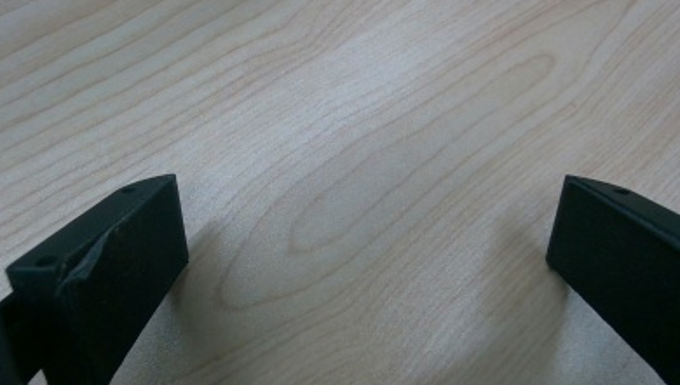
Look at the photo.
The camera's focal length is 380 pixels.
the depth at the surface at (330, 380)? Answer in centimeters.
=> 8.7cm.
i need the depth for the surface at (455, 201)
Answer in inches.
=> 4.1in.
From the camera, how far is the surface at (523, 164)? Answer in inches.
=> 4.4in.
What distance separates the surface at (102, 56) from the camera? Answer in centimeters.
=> 12.5cm.
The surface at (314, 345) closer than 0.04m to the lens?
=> No.
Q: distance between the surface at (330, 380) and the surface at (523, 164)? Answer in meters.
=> 0.080m.
